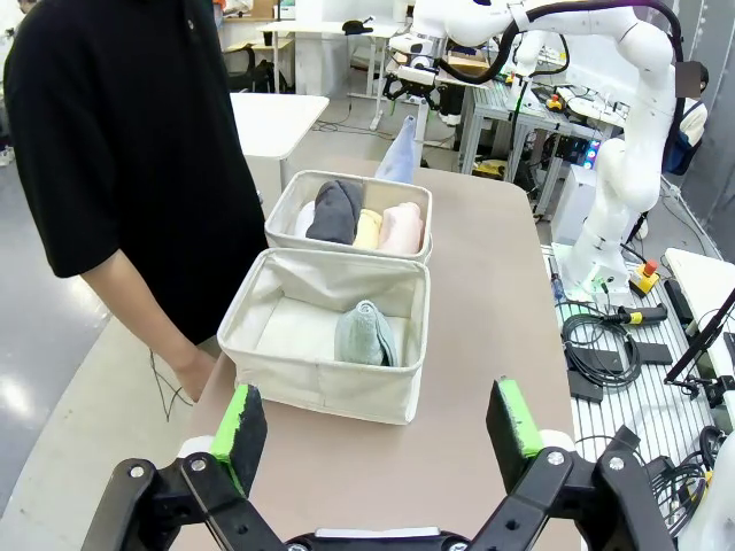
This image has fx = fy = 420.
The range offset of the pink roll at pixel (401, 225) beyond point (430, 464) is 0.22 m.
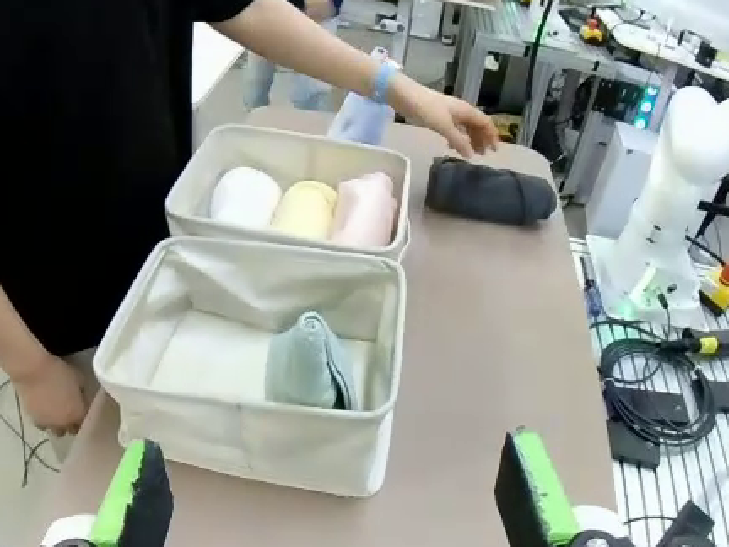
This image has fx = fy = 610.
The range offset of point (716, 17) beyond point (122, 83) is 1.62 m.
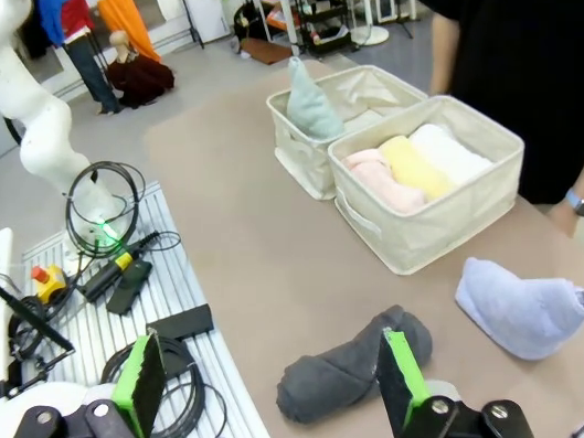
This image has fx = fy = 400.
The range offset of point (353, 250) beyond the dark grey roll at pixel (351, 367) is 0.21 m.
